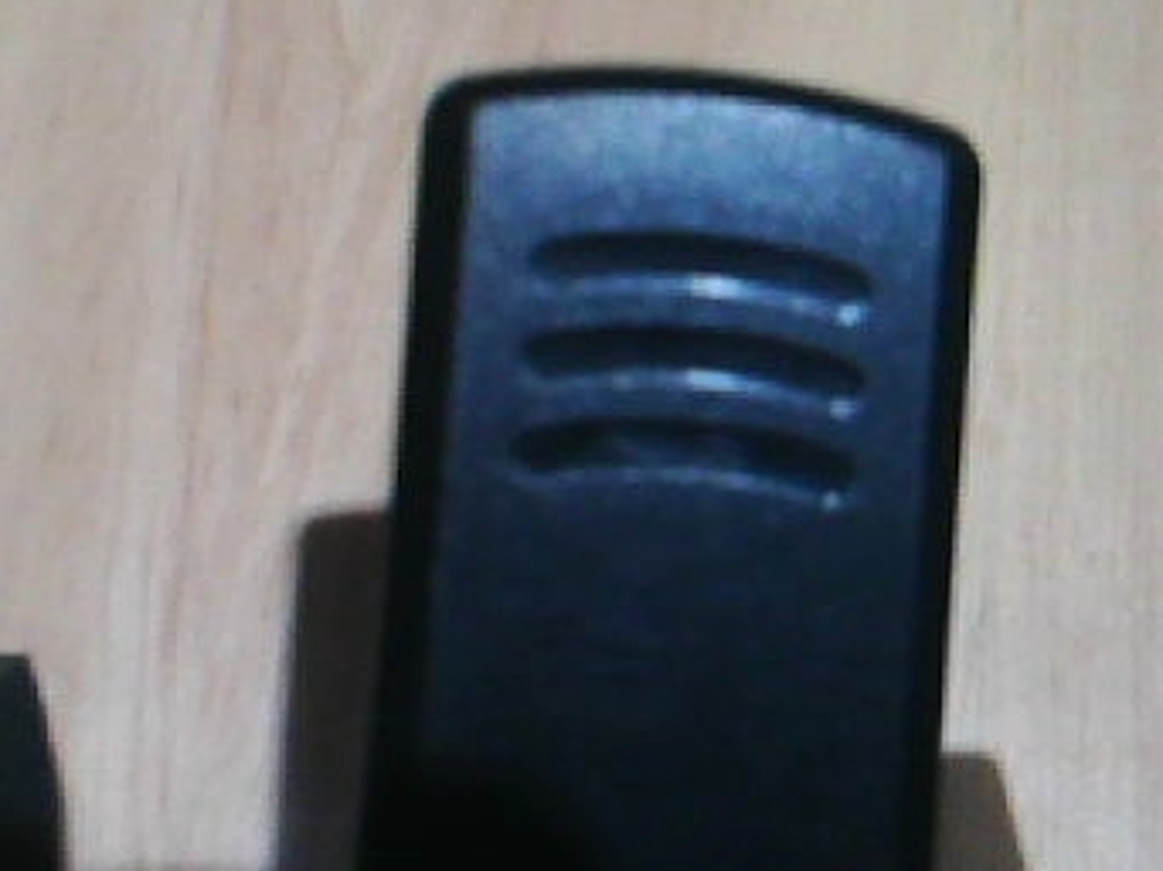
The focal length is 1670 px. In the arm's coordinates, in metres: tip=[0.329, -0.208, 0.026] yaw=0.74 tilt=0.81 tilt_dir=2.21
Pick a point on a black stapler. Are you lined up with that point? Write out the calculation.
Black stapler: at (678, 624)
Spot straight below the gripper: (650, 770)
Gap right in the image ≈ -0.004 m
Gap up in the image ≈ 0.001 m
Image right, in the arm's axes = (cos(yaw), sin(yaw)) = (cos(0.74), sin(0.74)) = (0.738, 0.674)
Image up, in the arm's axes = (-sin(yaw), cos(yaw)) = (-0.674, 0.738)
Move = gap right × image right + gap up × image up = -0.004 × (0.738, 0.674) + 0.001 × (-0.674, 0.738) = (-0.004, -0.002) m
Target = tip + move = (0.329, -0.208) + (-0.004, -0.002) = (0.325, -0.210) m
Length of the move = √((-0.004)² + (-0.002)²) = 0.004 m
Lined up (within 0.02 m)? 0.004 < 0.02, so yes
